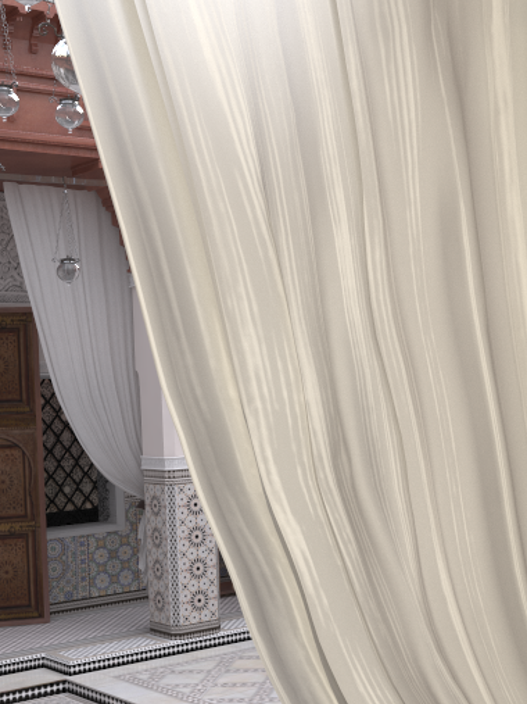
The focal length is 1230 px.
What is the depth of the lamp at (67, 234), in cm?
419.6
